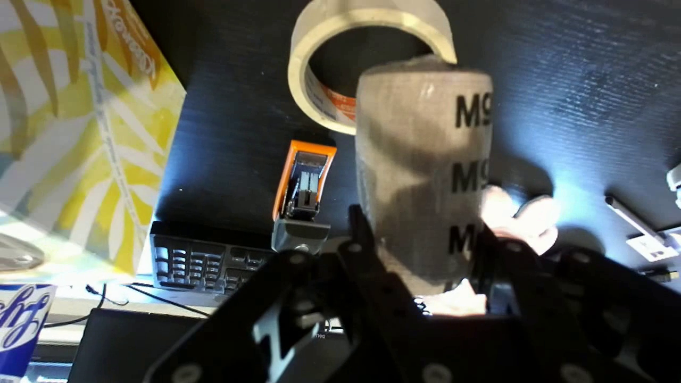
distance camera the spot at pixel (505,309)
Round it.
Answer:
About 11 cm.
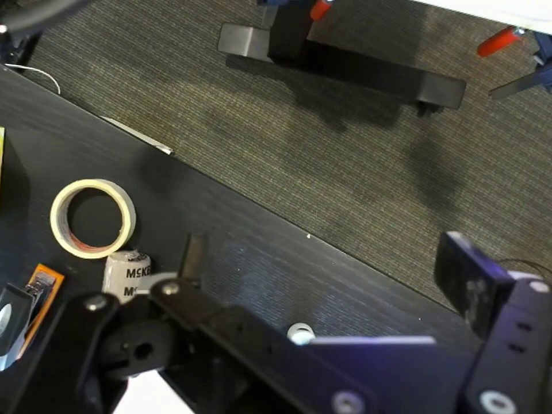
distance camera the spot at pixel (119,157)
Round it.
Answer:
About 50 cm.
